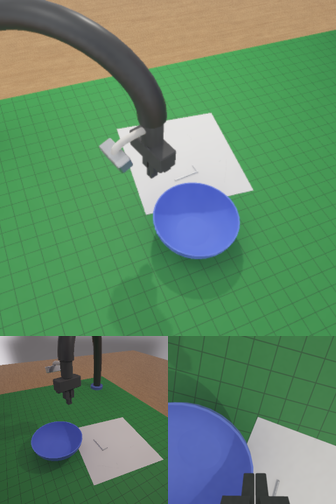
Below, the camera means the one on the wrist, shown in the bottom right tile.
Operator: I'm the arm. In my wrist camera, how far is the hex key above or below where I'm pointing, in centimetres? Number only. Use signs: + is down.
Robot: 12.2
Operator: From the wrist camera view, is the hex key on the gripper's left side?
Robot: nope
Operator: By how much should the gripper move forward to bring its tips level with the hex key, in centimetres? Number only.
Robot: 15.1
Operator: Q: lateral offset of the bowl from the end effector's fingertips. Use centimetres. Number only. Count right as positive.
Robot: -11.7
